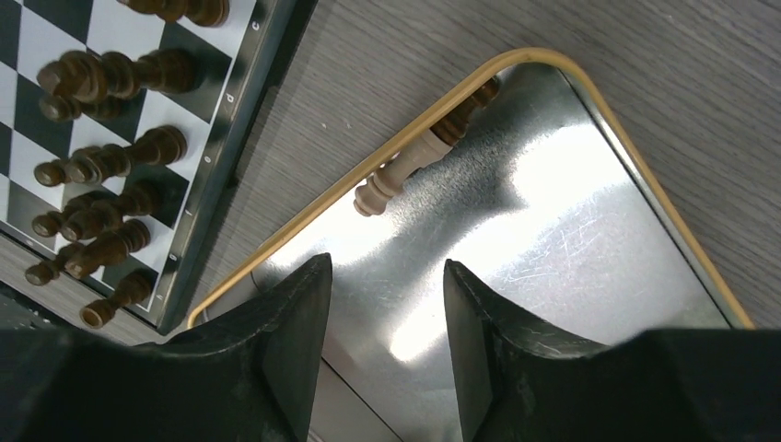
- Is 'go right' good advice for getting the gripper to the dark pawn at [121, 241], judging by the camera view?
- No.
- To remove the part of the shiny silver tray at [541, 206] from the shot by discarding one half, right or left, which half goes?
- Right.
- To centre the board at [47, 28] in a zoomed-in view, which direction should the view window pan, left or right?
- Left.
